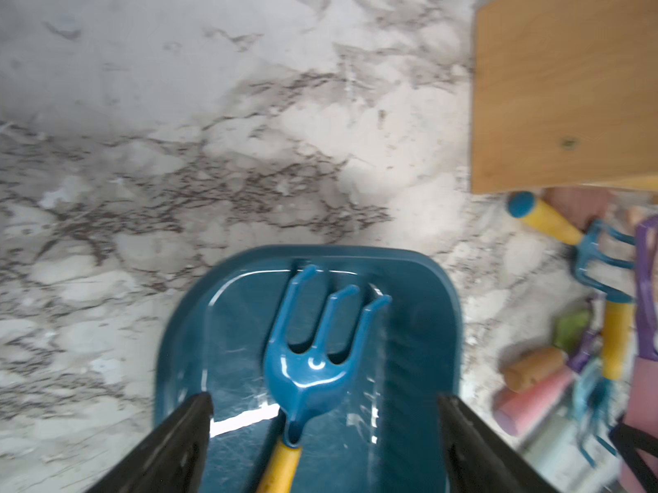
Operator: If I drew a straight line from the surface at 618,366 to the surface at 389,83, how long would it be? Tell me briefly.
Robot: Close to 40.6 cm.
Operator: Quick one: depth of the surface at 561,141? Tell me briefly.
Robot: Its depth is about 19.8 cm.
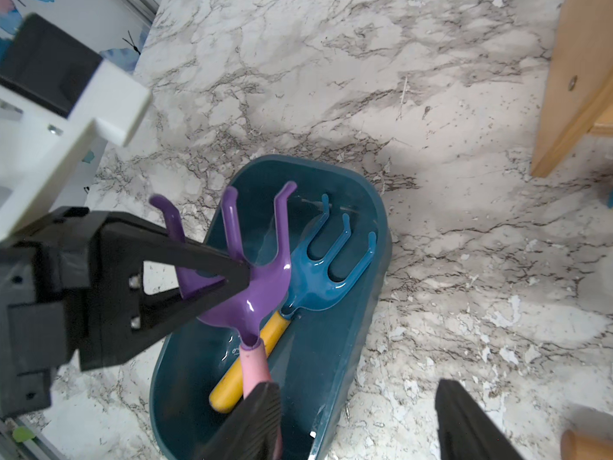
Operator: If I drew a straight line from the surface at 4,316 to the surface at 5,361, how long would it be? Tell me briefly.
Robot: Close to 1.7 cm.
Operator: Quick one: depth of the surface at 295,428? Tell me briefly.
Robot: Its depth is about 25.3 cm.
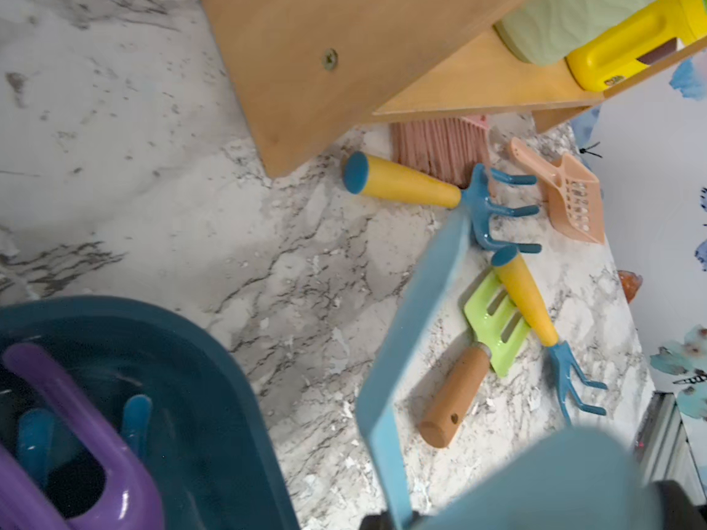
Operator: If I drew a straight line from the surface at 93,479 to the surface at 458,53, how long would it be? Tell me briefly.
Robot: Close to 27.9 cm.
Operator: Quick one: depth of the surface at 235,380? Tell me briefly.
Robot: Its depth is about 14.6 cm.
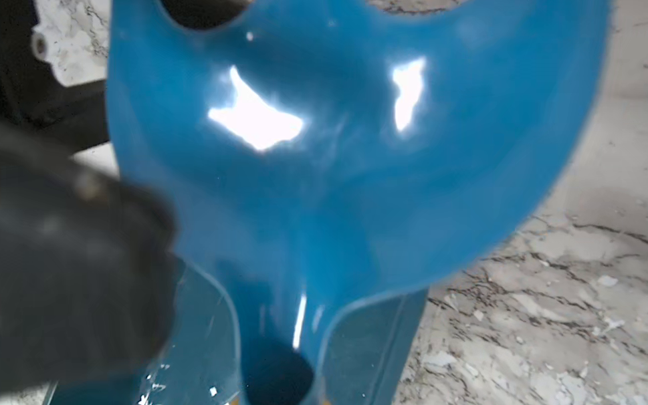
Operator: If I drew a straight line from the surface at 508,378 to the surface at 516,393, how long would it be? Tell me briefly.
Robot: Close to 0.7 cm.
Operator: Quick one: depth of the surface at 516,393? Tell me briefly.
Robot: Its depth is about 22.2 cm.
